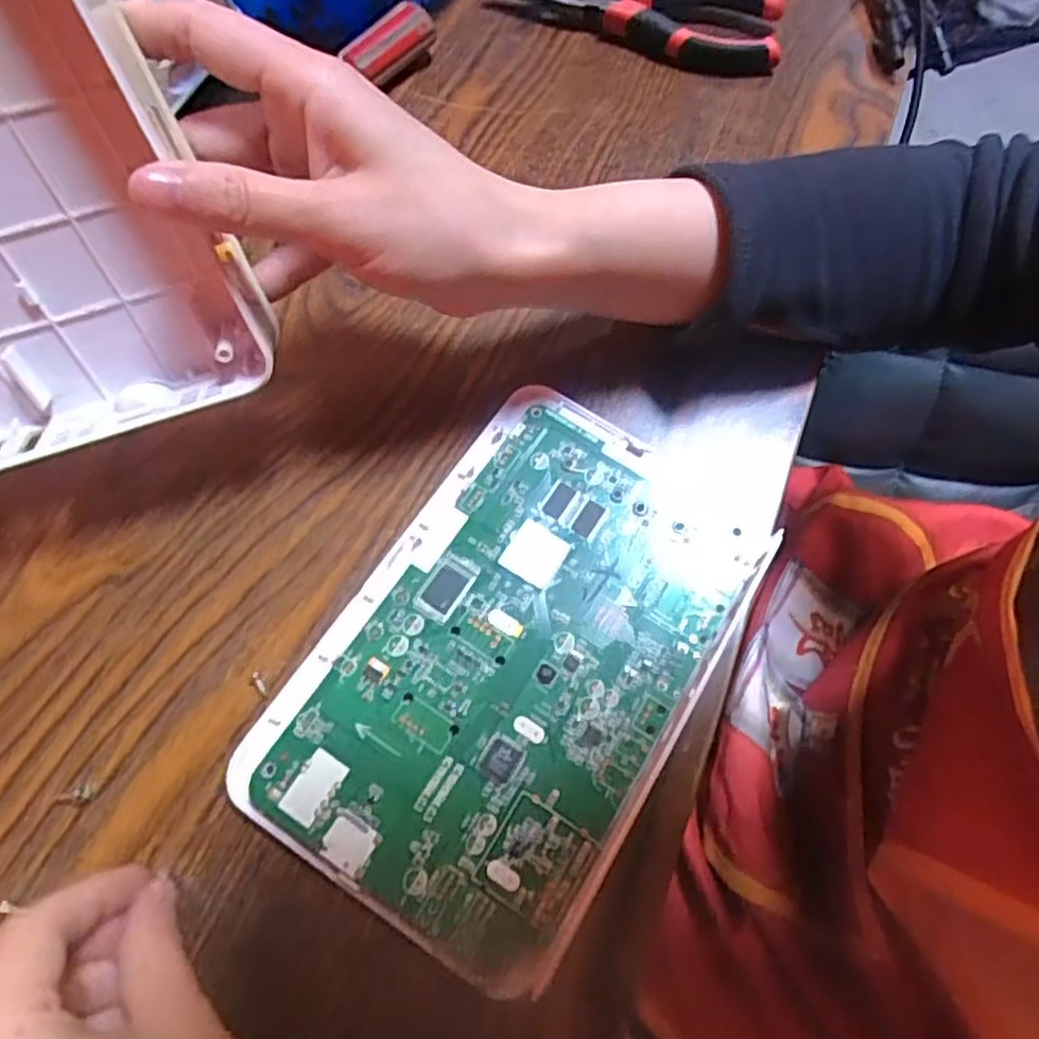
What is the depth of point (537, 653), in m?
0.247
